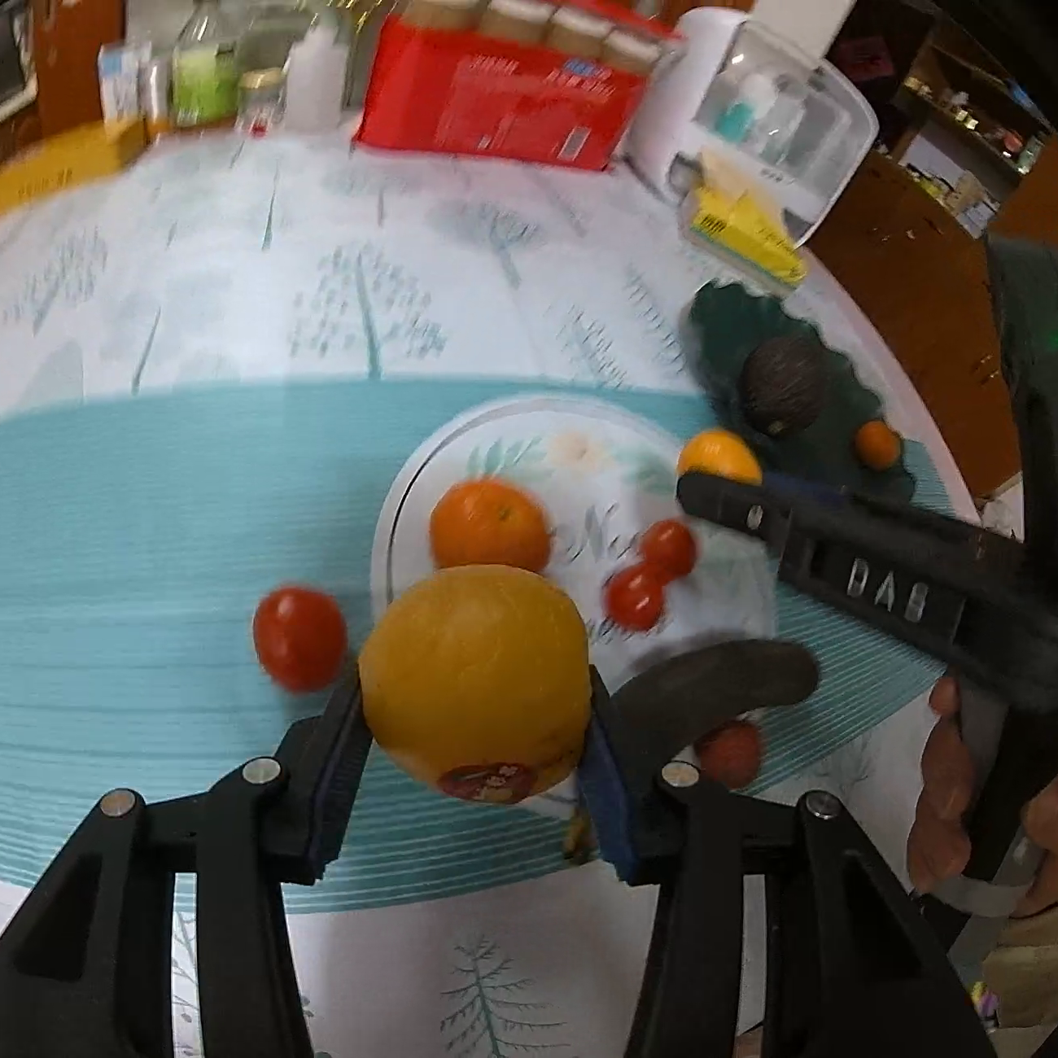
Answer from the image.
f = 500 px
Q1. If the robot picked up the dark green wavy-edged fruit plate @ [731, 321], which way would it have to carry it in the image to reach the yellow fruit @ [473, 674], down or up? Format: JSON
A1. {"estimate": "down"}

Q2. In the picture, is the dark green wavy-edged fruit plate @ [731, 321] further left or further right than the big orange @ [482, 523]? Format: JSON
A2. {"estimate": "right"}

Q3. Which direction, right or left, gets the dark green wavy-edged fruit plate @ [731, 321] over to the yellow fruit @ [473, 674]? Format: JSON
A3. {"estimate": "left"}

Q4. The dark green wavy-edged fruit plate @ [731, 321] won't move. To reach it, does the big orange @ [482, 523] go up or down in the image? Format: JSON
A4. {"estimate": "up"}

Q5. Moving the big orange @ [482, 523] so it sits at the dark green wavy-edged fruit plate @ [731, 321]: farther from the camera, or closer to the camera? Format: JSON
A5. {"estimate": "farther"}

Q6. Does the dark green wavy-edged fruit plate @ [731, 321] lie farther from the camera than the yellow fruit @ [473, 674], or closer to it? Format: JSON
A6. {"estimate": "farther"}

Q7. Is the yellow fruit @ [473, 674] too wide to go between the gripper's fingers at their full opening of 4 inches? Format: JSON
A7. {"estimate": false}

